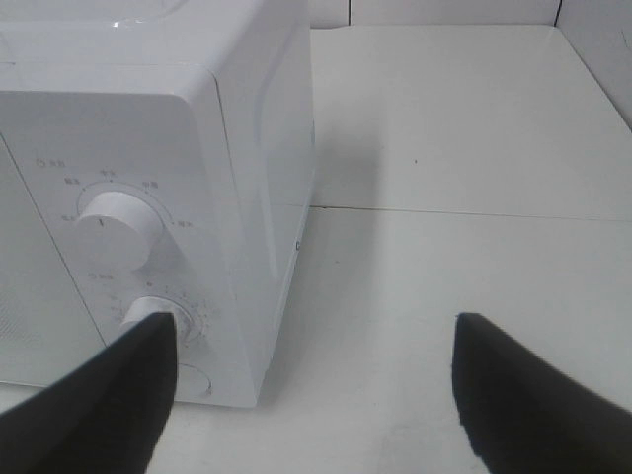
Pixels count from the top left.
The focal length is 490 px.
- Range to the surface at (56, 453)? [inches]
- I'd estimate 2.5 inches.
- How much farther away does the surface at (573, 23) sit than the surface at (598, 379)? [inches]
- by 19.2 inches
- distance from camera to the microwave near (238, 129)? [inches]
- The camera is 10.4 inches from the microwave near (238, 129).
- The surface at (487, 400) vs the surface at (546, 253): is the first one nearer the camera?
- yes
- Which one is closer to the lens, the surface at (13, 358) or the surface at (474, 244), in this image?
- It's the surface at (13, 358).
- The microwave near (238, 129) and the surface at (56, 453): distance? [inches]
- Straight line: 8.5 inches.
